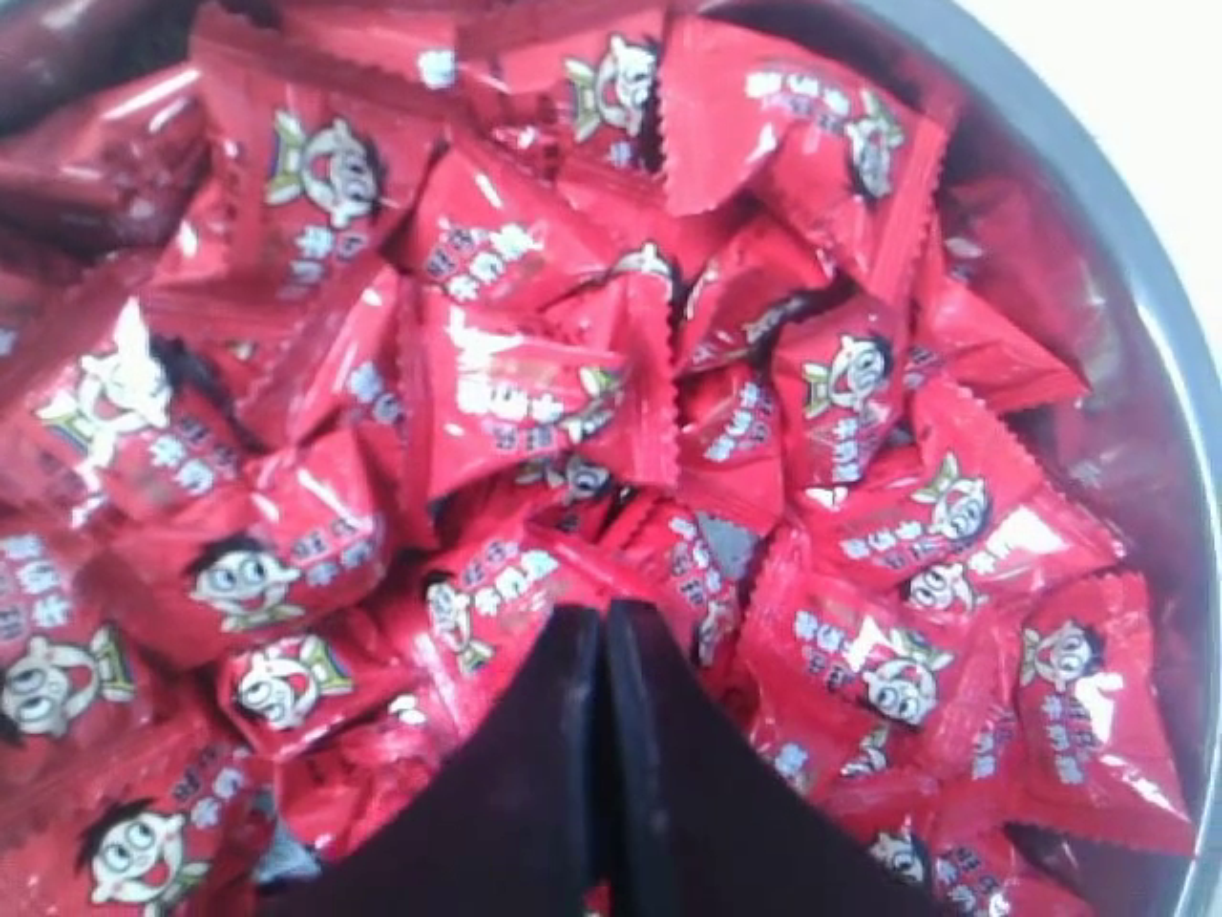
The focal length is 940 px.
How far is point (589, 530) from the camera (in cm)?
14.5
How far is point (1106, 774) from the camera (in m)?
0.156
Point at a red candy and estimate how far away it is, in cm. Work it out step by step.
Location: (1100, 782)
Edges: (1103, 839), (1111, 575)
Apparent size = √((1111 - 1103)² + (839 - 575)²) = 264 px
Actual size ≈ 4.3 cm
Distance from the camera = focal length × actual size / apparent size = 940 × 4.3 / 264 = 15.3 cm
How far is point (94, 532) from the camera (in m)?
0.122
